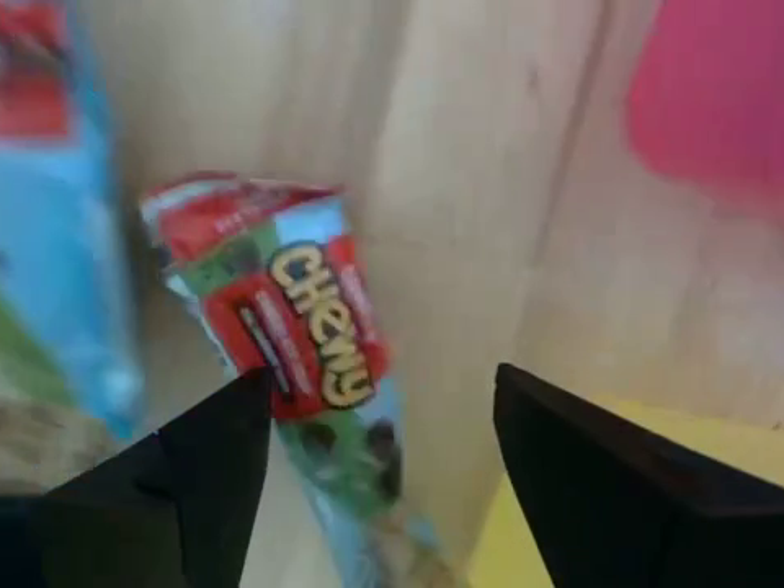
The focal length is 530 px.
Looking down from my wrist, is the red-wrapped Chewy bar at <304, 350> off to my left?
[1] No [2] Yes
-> [2] Yes
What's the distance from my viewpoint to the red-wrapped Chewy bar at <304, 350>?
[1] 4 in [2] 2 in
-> [1] 4 in
